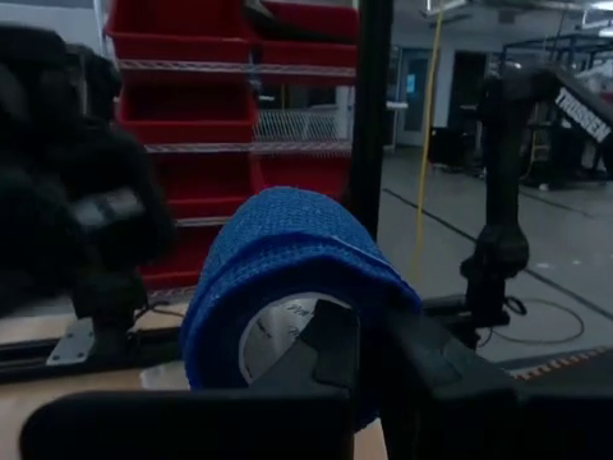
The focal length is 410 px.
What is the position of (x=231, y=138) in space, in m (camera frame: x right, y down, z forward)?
(-0.325, -0.399, 1.829)

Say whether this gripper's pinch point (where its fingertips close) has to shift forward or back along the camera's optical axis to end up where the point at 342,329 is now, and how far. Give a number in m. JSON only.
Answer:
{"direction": "back", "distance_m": 0.032}

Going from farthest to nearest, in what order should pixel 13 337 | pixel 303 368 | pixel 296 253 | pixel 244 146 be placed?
pixel 244 146
pixel 13 337
pixel 296 253
pixel 303 368

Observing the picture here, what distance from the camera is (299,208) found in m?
0.12

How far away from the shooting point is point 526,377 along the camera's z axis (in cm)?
172.5

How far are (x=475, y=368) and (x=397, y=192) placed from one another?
5.13m

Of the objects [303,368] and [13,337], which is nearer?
[303,368]

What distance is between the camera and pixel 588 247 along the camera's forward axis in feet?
10.86

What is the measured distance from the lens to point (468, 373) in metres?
0.06

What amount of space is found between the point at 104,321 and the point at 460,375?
62.3 cm

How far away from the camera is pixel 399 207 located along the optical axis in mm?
4522

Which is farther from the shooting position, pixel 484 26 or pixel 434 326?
pixel 484 26

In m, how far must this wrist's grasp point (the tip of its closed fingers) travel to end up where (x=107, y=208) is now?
0.14

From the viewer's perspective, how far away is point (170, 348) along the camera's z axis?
23.76 inches

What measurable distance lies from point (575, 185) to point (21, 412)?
6120 mm

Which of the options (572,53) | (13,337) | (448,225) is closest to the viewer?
(13,337)

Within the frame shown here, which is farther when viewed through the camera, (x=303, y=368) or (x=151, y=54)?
(x=151, y=54)

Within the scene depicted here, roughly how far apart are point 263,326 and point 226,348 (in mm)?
10

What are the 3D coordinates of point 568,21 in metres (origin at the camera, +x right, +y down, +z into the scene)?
(3.384, -2.692, 5.165)

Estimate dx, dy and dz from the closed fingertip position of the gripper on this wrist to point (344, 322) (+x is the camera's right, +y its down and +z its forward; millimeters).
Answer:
(-7, -2, -29)

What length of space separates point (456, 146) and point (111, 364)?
242.21 inches

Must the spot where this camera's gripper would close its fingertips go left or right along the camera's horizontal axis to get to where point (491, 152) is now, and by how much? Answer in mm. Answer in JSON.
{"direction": "right", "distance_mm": 267}

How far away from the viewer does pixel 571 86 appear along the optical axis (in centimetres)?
50.9

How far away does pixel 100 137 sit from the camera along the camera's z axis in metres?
0.20

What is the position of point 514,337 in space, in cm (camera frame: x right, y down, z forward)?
(106.1, 55.2, 205.7)

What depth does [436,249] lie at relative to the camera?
3.34m

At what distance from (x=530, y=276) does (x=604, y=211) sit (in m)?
2.46
